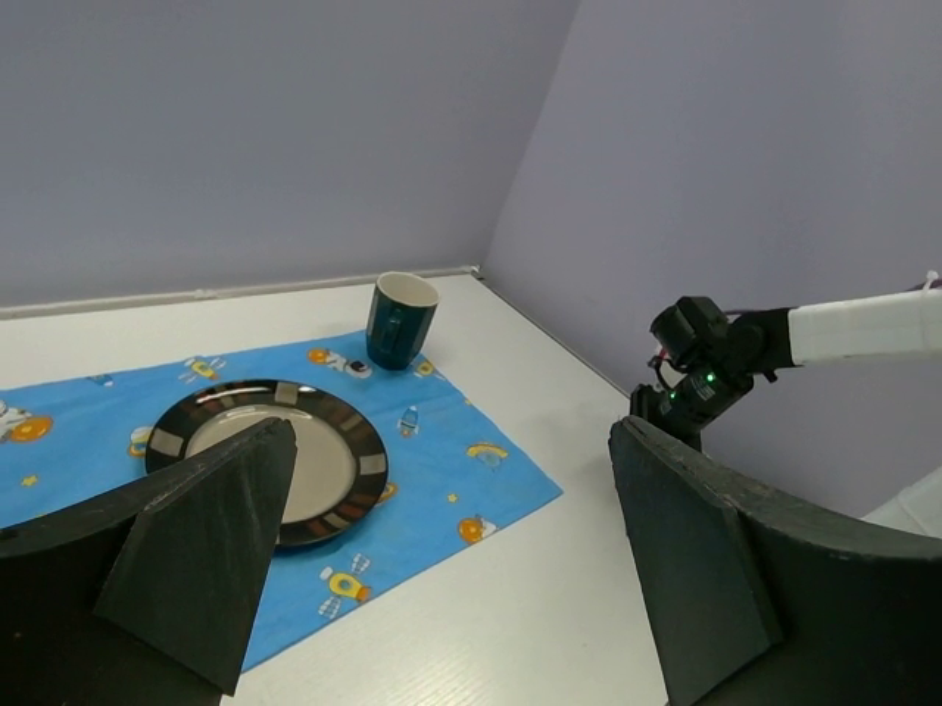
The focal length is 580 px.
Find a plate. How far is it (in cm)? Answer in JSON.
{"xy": [342, 466], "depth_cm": 59.1}
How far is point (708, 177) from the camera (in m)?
0.825
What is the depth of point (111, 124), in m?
0.599
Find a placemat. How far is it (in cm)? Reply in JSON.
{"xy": [74, 434], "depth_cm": 52.3}
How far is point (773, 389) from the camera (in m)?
0.819
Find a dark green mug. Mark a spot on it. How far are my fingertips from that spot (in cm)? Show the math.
Where the fingertips would meet: pixel (452, 424), depth ≈ 14.9 cm
Dark green mug: pixel (404, 297), depth ≈ 75.5 cm
Forward = object depth − fingertip depth = 75.5 − 14.9 = 60.6 cm
Right of the fingertips ≈ -8.8 cm
Down from the fingertips ≈ -9.9 cm
Distance = √(forward² + right² + down²) = √(60.6² + (-8.8)² + (-9.9)²) = 62.0 cm
